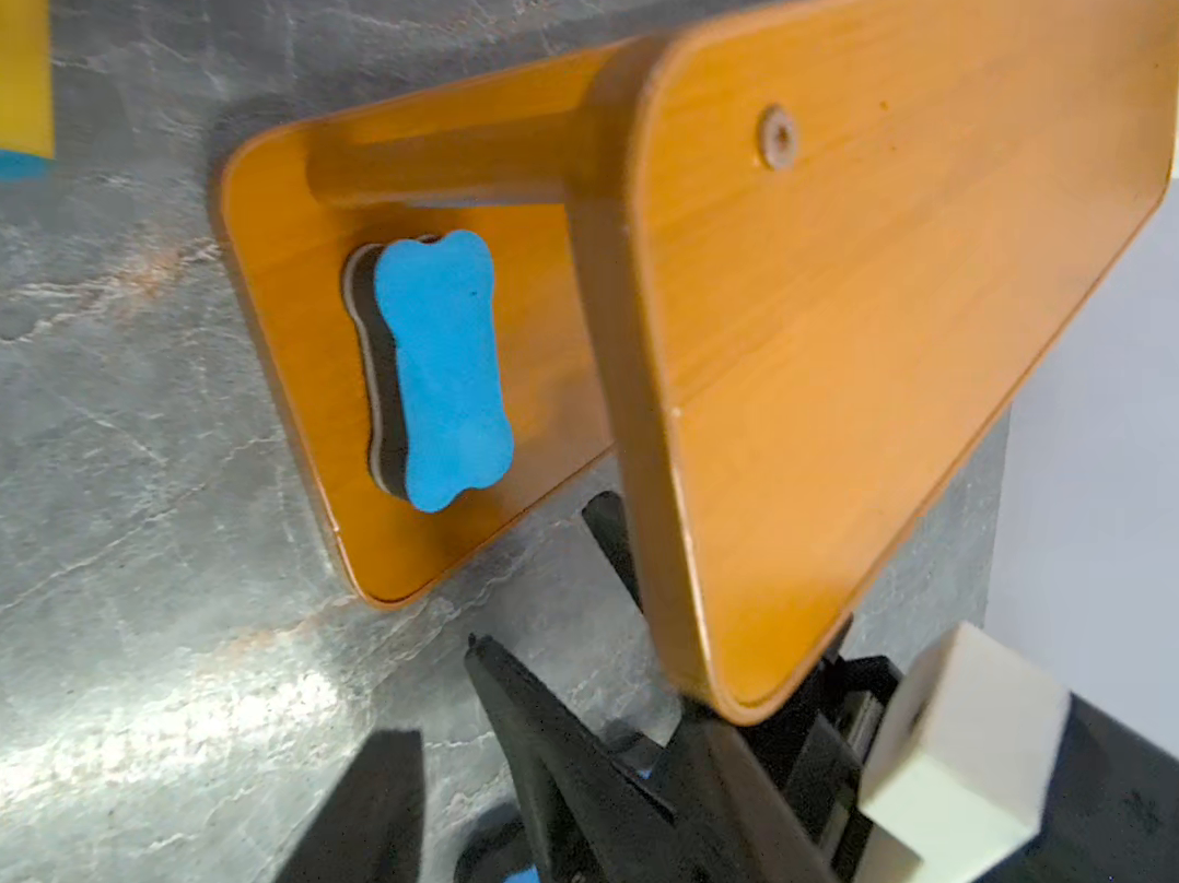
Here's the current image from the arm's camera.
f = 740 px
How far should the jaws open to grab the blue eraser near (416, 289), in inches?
1.4 in
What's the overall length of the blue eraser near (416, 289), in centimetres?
6.9 cm
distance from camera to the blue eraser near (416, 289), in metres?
0.194 m
